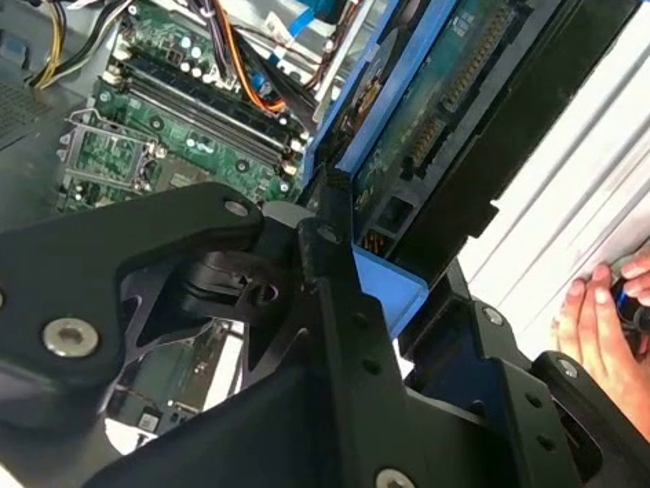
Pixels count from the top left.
| depth to the point at (x=168, y=383) | 449 mm. |
| the point at (x=187, y=131) range from camera | 447 mm. |
| the point at (x=413, y=268) distance to camera | 134 mm. |
| the point at (x=601, y=21) or the point at (x=397, y=297) in front | The point at (x=601, y=21). |
| sensor-to-point at (x=333, y=225) distance | 123 mm. |
| distance from camera to the point at (x=475, y=24) | 114 mm. |
| 3D dist the point at (x=397, y=297) to the point at (x=168, y=383) | 370 mm. |
